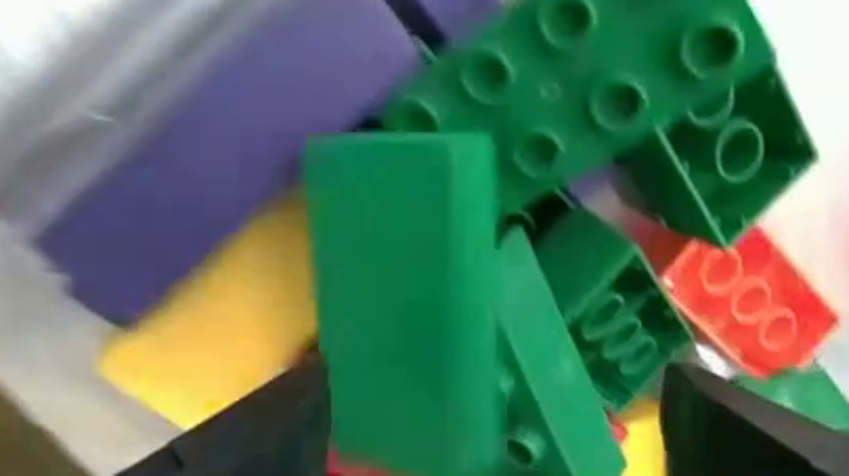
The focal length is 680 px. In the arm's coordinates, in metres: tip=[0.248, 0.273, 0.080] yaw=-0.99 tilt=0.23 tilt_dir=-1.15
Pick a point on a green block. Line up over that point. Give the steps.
Green block: at (397, 296)
Where the gripper would land: (484, 352)
Error right in the image ≈ -0.014 m
Error up in the image ≈ 0.009 m
Image right, in the arm's axes = (cos(yaw), sin(yaw)) = (cos(-0.99), sin(-0.99)) = (0.549, -0.836)
Image up, in the arm's axes = (-sin(yaw), cos(yaw)) = (0.836, 0.549)
Move = error right * image right + error up * image up = -0.014 * (0.549, -0.836) + 0.009 * (0.836, 0.549) = (0.000, 0.017) m
New position = tip + move = (0.248, 0.273) + (0.000, 0.017) = (0.248, 0.290) m
Distance to move = sqrt(0.000^2 + 0.017^2) = 0.017 m
Lined up already (within 0.02 m)? 0.017 < 0.02, so yes
